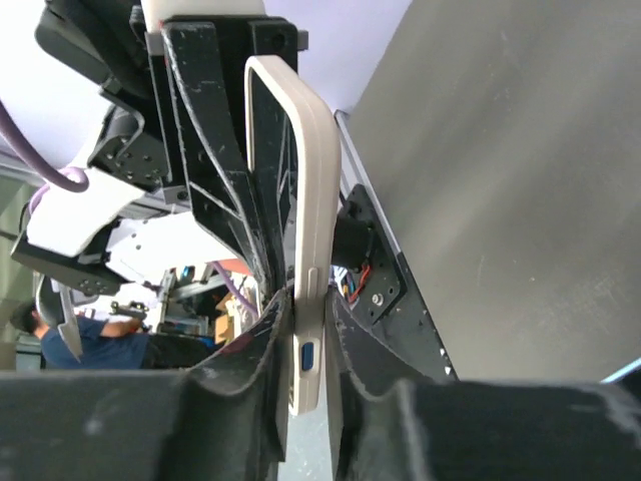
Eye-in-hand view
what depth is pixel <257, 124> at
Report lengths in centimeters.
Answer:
16.2 cm
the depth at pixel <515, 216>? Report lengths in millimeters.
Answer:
310 mm
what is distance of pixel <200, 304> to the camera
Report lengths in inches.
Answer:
129.3 in
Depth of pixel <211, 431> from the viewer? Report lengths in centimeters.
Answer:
4.2 cm
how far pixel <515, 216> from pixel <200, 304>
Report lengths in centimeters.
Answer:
323.5 cm
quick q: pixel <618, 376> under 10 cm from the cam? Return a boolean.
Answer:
False
